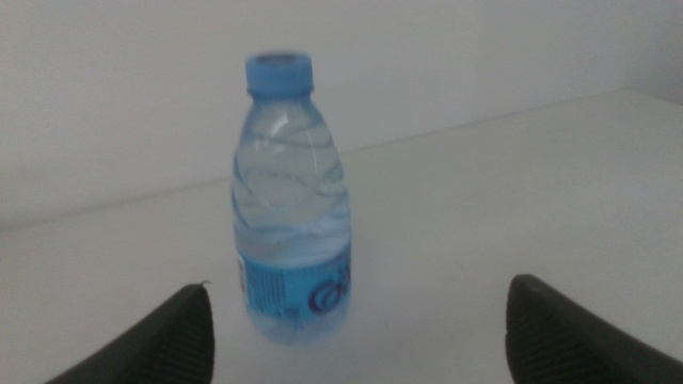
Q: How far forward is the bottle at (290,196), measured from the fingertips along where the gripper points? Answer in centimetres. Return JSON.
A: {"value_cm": 12.6}
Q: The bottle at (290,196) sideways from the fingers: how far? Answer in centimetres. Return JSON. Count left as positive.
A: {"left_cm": 3.0}
